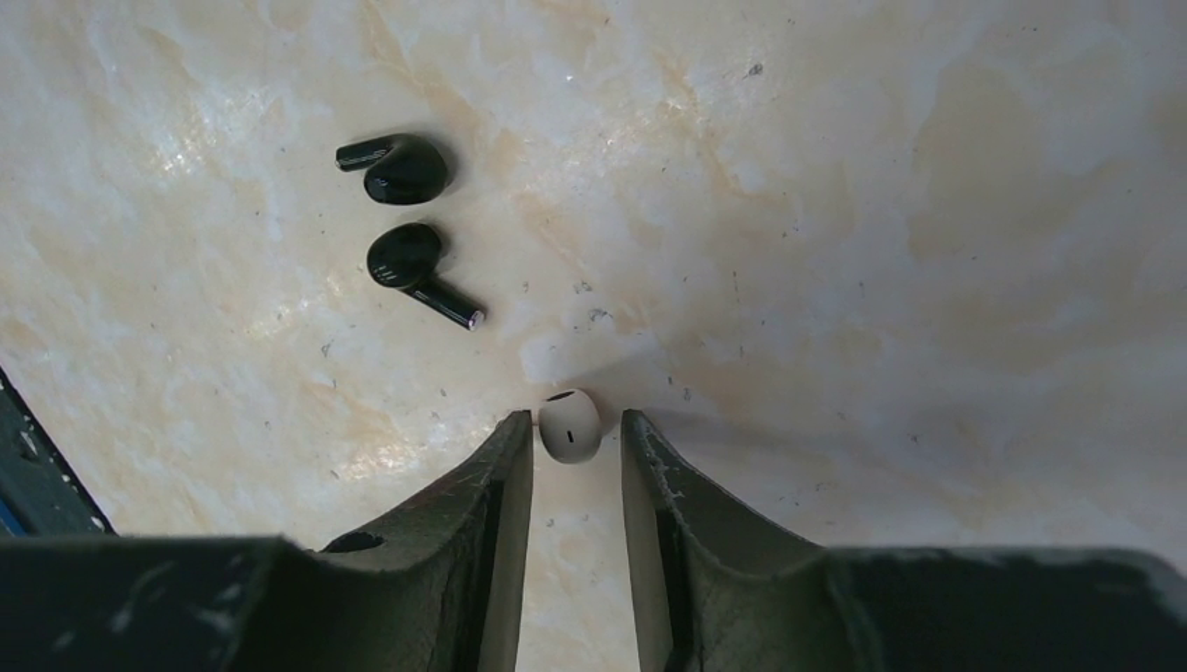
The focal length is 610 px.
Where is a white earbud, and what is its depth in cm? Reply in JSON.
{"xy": [570, 424], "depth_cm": 15.0}
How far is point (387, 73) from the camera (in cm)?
14.0
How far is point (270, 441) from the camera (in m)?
0.205
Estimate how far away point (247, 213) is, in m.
0.171
